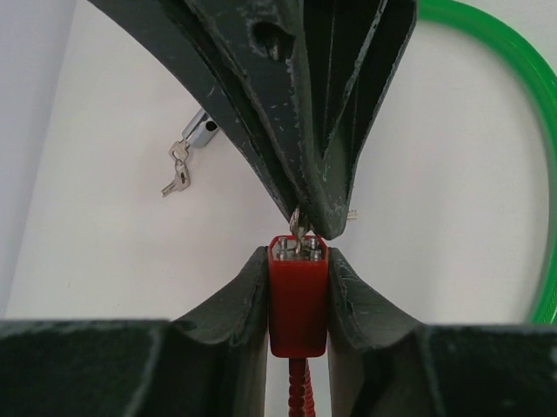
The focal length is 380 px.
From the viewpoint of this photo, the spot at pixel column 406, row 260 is 20.5 cm away.
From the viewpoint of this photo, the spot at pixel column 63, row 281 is 46.3 cm away.
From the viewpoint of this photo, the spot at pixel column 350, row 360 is 7.1 cm away.
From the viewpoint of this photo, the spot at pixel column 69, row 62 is 58.7 cm away.
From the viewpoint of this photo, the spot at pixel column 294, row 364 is 11.4 cm away.
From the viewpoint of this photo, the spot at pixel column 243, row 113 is 9.5 cm away.
